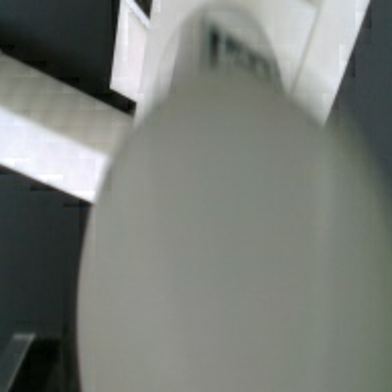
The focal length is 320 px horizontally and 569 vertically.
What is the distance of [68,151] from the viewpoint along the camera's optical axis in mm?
170

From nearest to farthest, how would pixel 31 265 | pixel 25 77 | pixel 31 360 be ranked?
pixel 31 360 → pixel 25 77 → pixel 31 265

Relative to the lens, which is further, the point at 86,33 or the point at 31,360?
the point at 86,33

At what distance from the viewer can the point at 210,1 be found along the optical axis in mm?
115

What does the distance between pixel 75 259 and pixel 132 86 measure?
96 mm

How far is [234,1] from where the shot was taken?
0.377 ft

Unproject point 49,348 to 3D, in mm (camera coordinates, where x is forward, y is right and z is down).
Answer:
(75, -34, 20)

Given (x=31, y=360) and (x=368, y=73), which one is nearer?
(x=31, y=360)

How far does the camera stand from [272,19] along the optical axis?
4.63 inches

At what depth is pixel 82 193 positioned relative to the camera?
0.178m

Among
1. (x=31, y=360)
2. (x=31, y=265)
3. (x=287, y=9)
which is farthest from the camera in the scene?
(x=31, y=265)

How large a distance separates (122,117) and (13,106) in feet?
0.186

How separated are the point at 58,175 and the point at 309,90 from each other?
0.134 m

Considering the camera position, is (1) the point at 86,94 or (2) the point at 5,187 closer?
(1) the point at 86,94

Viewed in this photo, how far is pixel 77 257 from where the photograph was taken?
23.4cm

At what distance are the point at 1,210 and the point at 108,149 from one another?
0.318 feet

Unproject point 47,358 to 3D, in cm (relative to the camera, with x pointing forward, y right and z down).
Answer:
(7.4, -3.4, 2.1)

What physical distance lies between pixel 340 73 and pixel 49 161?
15.0 centimetres

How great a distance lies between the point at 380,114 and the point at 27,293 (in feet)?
0.841

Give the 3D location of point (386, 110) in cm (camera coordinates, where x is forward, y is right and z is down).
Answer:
(20.0, 11.9, -3.0)

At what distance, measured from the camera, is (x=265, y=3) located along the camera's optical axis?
0.379ft

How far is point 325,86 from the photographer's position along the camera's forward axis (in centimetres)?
15.6

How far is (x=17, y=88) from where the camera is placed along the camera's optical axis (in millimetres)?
172
